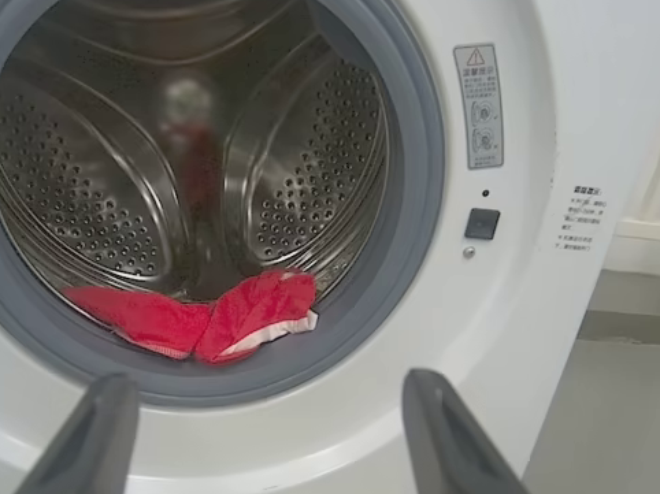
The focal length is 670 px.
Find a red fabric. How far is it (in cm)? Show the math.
Location: (160, 322)
Opposite edges: (74, 304), (201, 334)
Apparent size = √((201 - 74)² + (334 - 304)²) = 130 px
Actual size ≈ 10.9 cm
Distance = focal length · actual size / apparent size = 670 · 10.9 / 130 = 56.2 cm
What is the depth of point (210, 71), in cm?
71.2
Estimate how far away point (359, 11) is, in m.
0.40
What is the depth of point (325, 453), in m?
0.53
